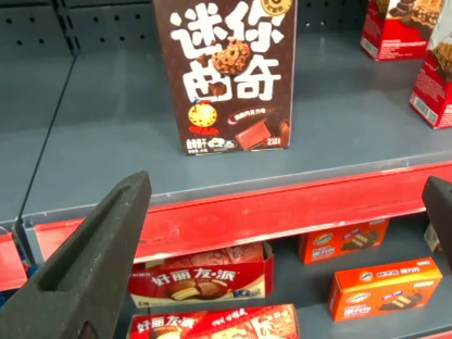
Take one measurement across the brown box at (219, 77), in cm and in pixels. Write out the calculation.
Real size ~ 8.8 cm
Opposite edges: (168, 77), (292, 77)
Size in the image = 292 - 168 = 124 px
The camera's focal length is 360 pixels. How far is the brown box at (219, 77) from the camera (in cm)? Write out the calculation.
Distance = focal length * real size / size in the image = 360 * 8.8 / 124 = 25.5 cm
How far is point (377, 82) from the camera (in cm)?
38.5
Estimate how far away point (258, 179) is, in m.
0.274
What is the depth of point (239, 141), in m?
0.290
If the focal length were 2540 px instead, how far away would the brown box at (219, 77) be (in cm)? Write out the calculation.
Distance = focal length * real size / size in the image = 2540 * 8.8 / 124 = 180.3 cm
